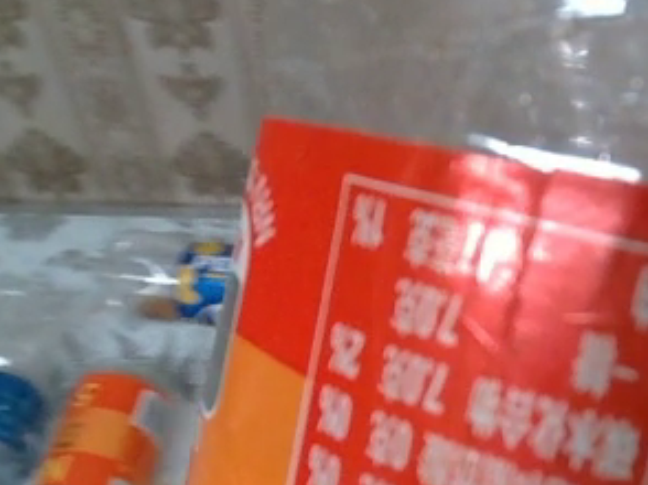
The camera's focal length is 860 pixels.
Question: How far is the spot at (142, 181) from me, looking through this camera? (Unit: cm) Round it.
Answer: approx. 75cm

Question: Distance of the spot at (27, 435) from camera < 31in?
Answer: yes

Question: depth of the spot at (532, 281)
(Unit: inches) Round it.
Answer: approx. 2in

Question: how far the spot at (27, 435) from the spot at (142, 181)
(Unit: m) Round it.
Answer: approx. 0.28m

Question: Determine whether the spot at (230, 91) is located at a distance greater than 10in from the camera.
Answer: yes

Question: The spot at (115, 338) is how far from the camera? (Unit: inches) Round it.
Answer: approx. 25in

